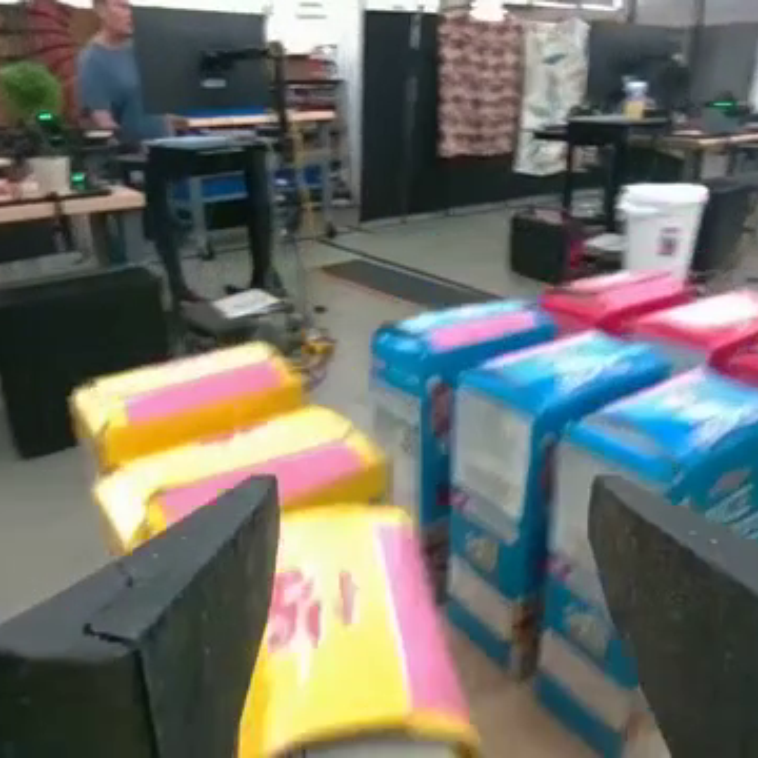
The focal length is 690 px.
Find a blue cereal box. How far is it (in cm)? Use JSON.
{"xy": [544, 386], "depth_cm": 23.2}
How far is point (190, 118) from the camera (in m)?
3.224
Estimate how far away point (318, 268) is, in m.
4.429
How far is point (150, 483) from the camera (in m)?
0.173
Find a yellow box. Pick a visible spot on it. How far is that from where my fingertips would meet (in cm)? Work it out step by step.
Where the fingertips would meet: pixel (437, 505), depth ~ 11.0 cm
Yellow box: pixel (306, 449), depth ~ 19.0 cm
Forward = object depth - fingertip depth = 19.0 - 11.0 = 8.0 cm
Right of the fingertips ~ -2.9 cm
Down from the fingertips ~ -0.1 cm
Total distance = sqrt(forward**2 + right**2 + down**2) = sqrt(8.0**2 + (-2.9)**2 + (-0.1)**2) = 8.5 cm
